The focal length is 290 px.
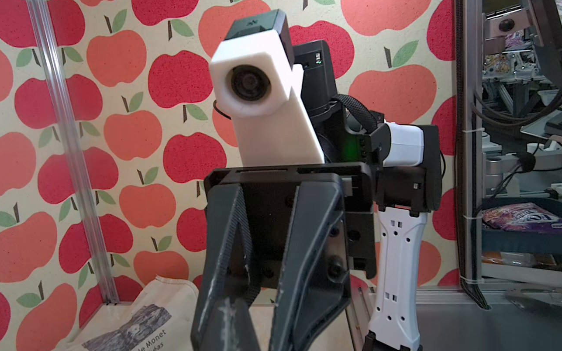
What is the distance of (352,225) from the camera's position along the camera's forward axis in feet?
0.61

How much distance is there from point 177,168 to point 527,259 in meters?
0.91

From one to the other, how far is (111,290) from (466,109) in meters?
1.08

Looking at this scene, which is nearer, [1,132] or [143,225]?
[1,132]

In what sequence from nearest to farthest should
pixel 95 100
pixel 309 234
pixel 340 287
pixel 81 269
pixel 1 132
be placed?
pixel 309 234
pixel 340 287
pixel 1 132
pixel 95 100
pixel 81 269

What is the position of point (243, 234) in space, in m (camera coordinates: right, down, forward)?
(-0.022, 0.031, 0.168)

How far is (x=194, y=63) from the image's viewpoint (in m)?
0.71

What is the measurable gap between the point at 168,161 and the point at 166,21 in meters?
0.35

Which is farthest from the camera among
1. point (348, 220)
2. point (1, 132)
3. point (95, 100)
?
point (95, 100)

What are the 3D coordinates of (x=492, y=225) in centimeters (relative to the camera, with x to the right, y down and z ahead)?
(51.8, 10.9, 86.2)

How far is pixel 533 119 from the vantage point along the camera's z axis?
0.54 meters

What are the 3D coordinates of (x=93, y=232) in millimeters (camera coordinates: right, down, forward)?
(-588, 169, 848)

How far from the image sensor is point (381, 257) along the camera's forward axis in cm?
52.2

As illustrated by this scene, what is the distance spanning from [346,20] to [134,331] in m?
0.82

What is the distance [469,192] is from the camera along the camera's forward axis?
76.4 cm

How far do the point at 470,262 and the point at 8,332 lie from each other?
1.09 metres

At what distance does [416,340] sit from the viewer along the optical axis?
513mm

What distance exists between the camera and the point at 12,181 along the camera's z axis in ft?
2.02

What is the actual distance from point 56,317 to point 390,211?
2.818 feet

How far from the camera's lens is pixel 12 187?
0.62m

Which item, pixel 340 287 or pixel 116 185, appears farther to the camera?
pixel 116 185

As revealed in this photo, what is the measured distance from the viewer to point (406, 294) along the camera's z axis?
505 mm

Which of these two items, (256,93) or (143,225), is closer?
(256,93)
